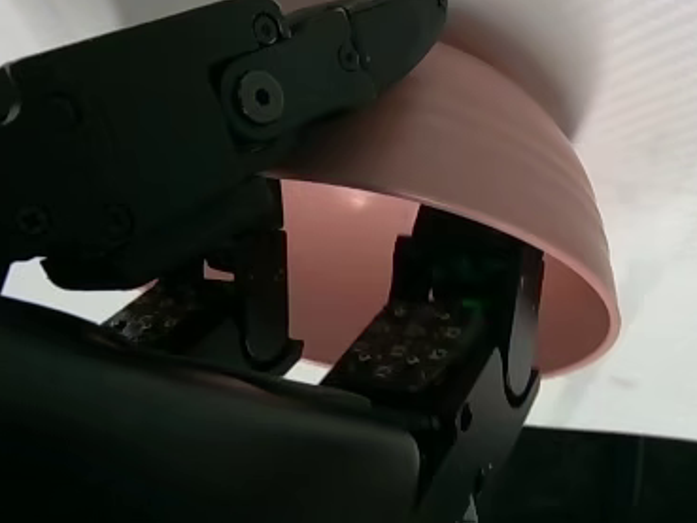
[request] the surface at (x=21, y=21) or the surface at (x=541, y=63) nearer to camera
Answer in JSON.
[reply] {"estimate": "surface at (x=541, y=63)"}
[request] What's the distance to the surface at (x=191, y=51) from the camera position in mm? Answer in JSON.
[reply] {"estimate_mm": 87}
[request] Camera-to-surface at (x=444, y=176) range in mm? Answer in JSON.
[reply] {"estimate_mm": 114}
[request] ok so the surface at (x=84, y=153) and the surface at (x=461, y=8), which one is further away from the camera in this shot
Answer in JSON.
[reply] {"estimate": "surface at (x=461, y=8)"}
